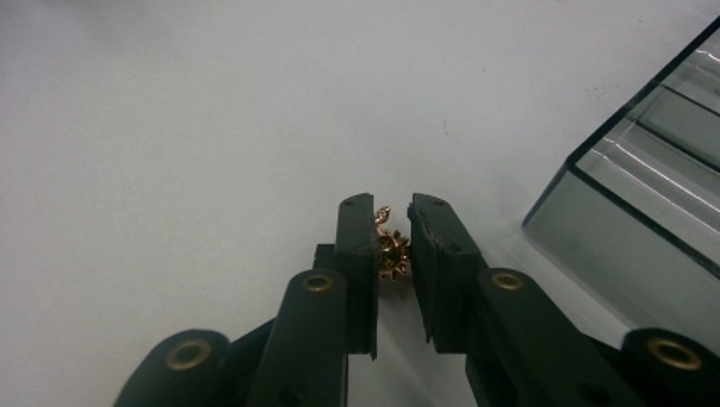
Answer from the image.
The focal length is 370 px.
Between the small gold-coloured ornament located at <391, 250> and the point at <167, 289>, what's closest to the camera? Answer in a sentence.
Of the two, the small gold-coloured ornament located at <391, 250> and the point at <167, 289>, the one nearest the camera is the small gold-coloured ornament located at <391, 250>.
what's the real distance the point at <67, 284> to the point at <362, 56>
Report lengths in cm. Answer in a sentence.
The Euclidean distance from the point at <67, 284> to the point at <362, 56> measures 14.0 centimetres.
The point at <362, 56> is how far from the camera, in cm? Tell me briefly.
The point at <362, 56> is at a depth of 16.3 centimetres.
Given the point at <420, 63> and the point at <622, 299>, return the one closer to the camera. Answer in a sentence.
From the camera's viewpoint, the closer of the point at <420, 63> and the point at <622, 299> is the point at <622, 299>.
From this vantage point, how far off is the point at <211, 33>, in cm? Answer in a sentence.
The estimated depth of the point at <211, 33> from the camera is 17.8 centimetres.
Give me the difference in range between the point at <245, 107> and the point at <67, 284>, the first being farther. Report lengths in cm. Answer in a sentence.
Along the optical axis, the point at <245, 107> is offset behind the point at <67, 284> by 3.2 centimetres.
